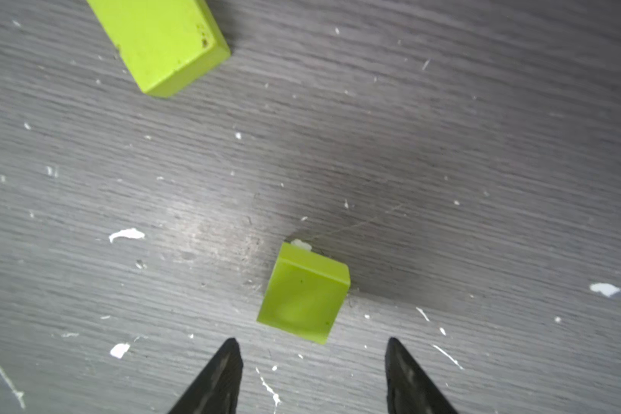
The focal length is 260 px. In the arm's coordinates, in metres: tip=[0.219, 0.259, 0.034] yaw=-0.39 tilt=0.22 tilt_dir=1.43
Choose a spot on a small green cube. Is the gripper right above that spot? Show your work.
Small green cube: pixel (305, 293)
Where the gripper would land: (320, 345)
Error right in the image ≈ -0.006 m
Error up in the image ≈ 0.021 m
Image right, in the arm's axes = (cos(yaw), sin(yaw)) = (cos(-0.39), sin(-0.39)) = (0.925, -0.380)
Image up, in the arm's axes = (-sin(yaw), cos(yaw)) = (0.380, 0.925)
Move = error right × image right + error up × image up = -0.006 × (0.925, -0.380) + 0.021 × (0.380, 0.925) = (0.002, 0.022) m
New position = tip + move = (0.219, 0.259) + (0.002, 0.022) = (0.221, 0.281) m
Distance to move = √(0.002² + 0.022²) = 0.022 m
Lined up (within 0.02 m)? 0.022 ≥ 0.02, so no
